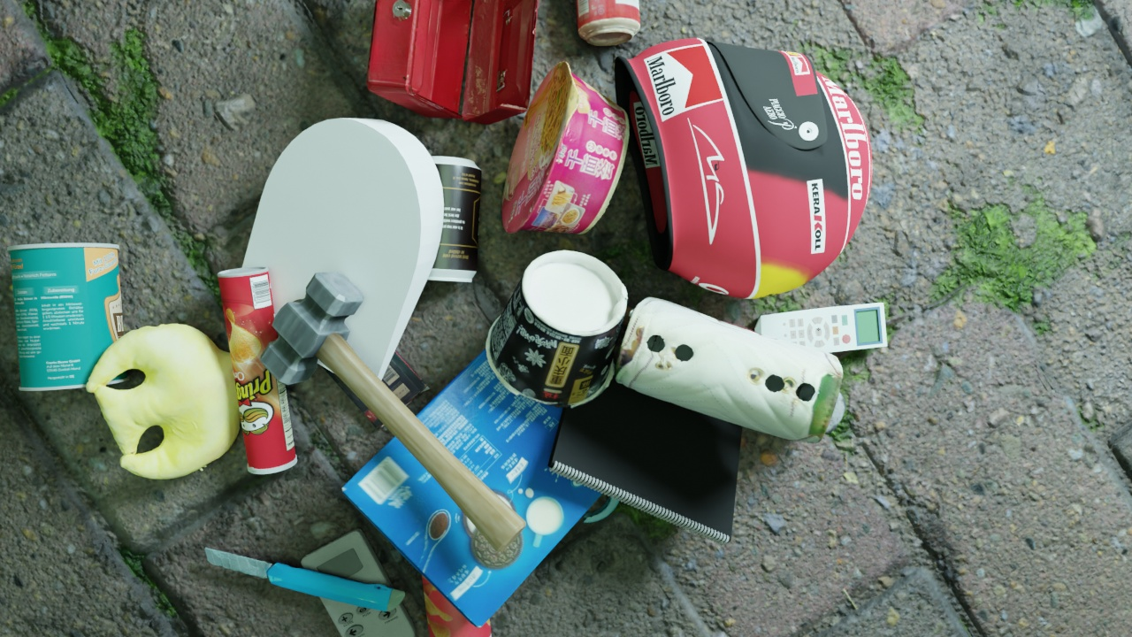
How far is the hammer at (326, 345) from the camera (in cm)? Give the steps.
Edges: (291, 302), (503, 550)
Actual size across the view ≈ 31.7 cm
Size in pixels = √((503 - 291)² + (550 - 302)²) = 326 px
Focal length ≈ 810 px
Distance from the camera = focal length × actual size / size in pixels = 810 × 31.7 / 326 = 78.8 cm
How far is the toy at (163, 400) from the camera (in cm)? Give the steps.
Edges: (162, 324), (162, 479)
Actual size across the view ≈ 16.4 cm
Size in pixels = 479 - 324 = 155 px
Distance from the camera = focal length × actual size / size in pixels = 810 × 16.4 / 155 = 85.7 cm
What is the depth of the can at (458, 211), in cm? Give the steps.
Edges: (457, 157), (454, 282)
Actual size across the view ≈ 13.4 cm
Size in pixels = √((457 - 454)² + (282 - 157)²) = 125 px
Distance from the camera = focal length × actual size / size in pixels = 810 × 13.4 / 125 = 86.8 cm
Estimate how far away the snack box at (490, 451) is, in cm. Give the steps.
Edges: (407, 560), (560, 408)
Actual size across the view ≈ 22.6 cm
Size in pixels = √((560 - 407)² + (560 - 408)²) = 216 px
Distance from the camera = focal length × actual size / size in pixels = 810 × 22.6 / 216 = 84.8 cm
